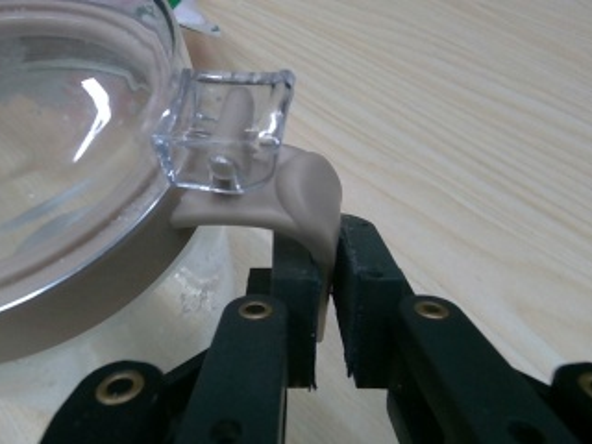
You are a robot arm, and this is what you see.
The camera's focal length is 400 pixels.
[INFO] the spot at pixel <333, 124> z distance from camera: 205 mm.
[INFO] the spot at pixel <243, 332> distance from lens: 64 mm.
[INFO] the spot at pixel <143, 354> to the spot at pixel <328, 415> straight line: 63 mm.
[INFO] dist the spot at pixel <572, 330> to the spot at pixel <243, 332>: 144 mm.
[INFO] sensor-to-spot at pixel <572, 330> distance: 152 mm.
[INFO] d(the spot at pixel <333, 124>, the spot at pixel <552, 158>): 109 mm.
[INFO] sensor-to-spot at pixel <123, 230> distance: 82 mm.
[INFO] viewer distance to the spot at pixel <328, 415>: 132 mm.
